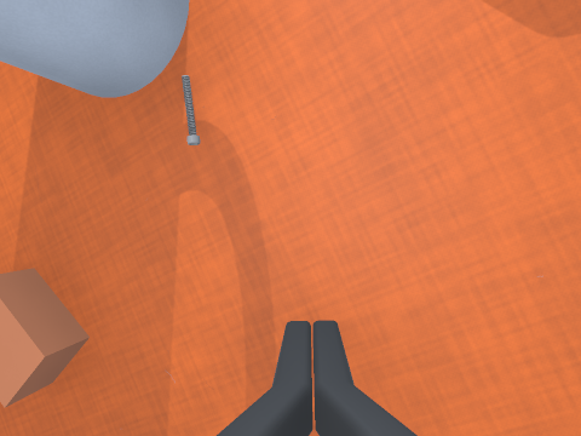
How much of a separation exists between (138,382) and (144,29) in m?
0.137

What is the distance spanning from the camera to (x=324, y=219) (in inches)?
4.36

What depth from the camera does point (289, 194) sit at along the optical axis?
0.114 meters

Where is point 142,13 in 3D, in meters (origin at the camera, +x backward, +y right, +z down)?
(-0.107, -0.048, -0.067)

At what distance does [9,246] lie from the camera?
6.21 inches

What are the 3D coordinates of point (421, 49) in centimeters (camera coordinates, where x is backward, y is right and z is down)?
(-9.9, 4.2, -5.4)

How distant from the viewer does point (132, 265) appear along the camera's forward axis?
137 millimetres

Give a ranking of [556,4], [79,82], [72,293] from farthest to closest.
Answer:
[72,293]
[79,82]
[556,4]

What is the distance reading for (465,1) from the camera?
0.095 metres

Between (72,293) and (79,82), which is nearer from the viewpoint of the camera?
(79,82)

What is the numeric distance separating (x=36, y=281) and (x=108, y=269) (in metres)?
0.037

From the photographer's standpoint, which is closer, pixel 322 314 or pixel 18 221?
pixel 322 314

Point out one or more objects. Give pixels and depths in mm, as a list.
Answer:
- block (17, 333): 131 mm
- bolt (190, 114): 122 mm

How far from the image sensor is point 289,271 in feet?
0.379

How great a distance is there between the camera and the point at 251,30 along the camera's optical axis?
0.117 m

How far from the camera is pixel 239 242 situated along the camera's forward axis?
0.398 feet

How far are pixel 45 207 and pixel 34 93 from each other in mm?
51

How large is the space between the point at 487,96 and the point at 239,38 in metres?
0.088
